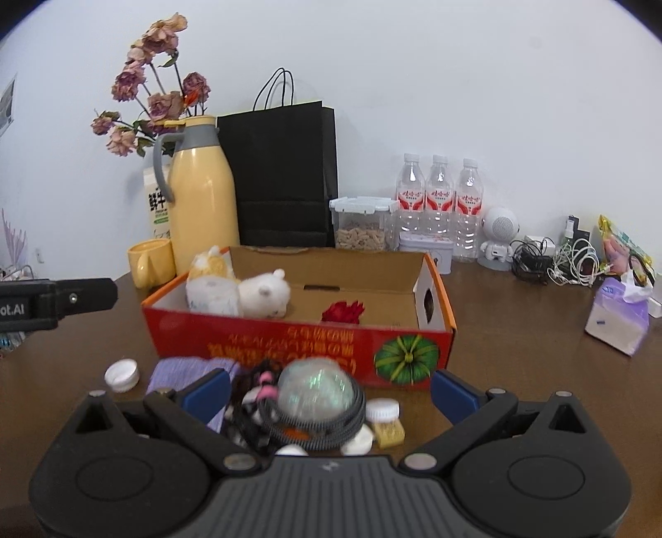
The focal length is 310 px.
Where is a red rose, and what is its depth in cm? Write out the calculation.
Pixel: (341, 313)
Edges: (326, 310), (362, 313)
Apparent size = √((362 − 326)² + (313 − 310)²) = 36 px
Real size ≈ 4.2 cm
Depth = focal length × real size / apparent size = 310 × 4.2 / 36 = 36.2 cm
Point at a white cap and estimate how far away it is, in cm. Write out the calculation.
Pixel: (380, 409)
Edges: (365, 410), (399, 410)
Apparent size = 399 − 365 = 34 px
Real size ≈ 2.8 cm
Depth = focal length × real size / apparent size = 310 × 2.8 / 34 = 25.5 cm
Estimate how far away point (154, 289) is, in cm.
52.3
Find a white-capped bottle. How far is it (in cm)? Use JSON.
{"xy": [440, 189], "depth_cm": 58.8}
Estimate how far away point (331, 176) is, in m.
0.608
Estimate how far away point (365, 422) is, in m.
0.242
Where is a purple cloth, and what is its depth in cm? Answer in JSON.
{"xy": [176, 372], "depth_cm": 25.6}
